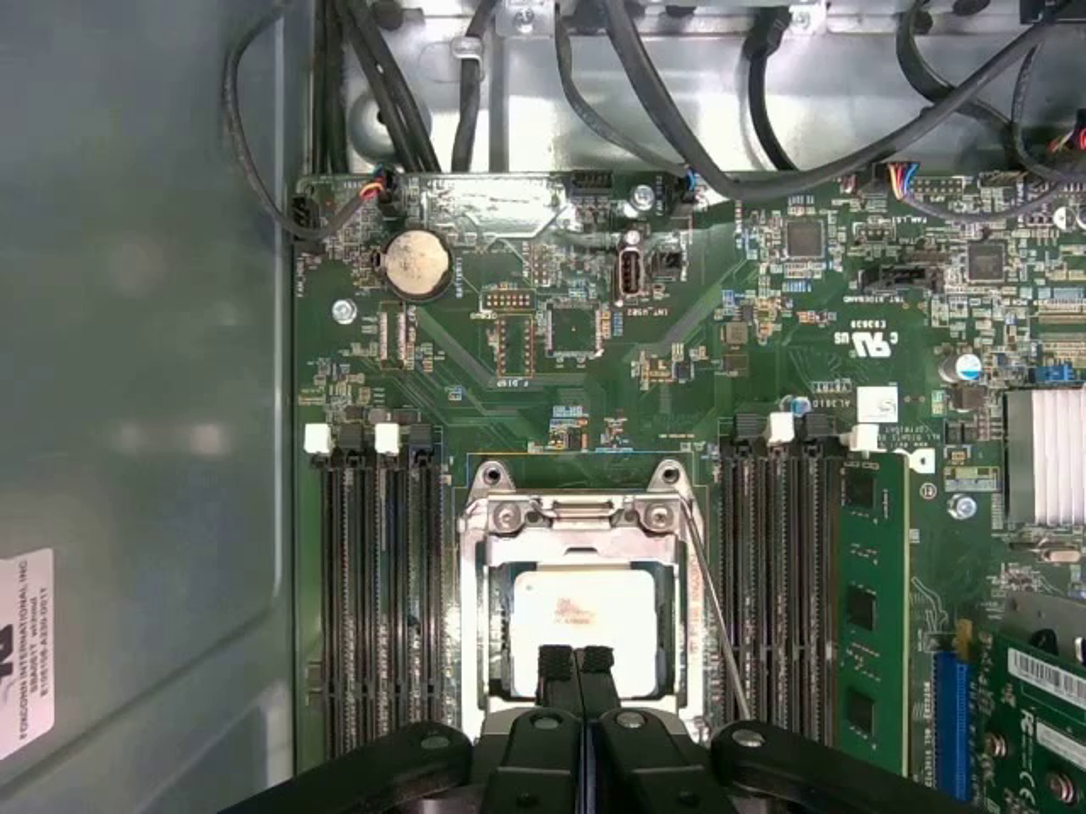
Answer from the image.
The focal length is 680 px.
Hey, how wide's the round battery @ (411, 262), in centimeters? 2.0cm.
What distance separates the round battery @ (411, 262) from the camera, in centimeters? 20.8cm.
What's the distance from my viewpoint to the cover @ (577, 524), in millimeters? 205mm.
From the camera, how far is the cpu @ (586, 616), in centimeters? 20.3cm.
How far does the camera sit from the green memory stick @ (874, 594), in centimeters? 18.8cm.
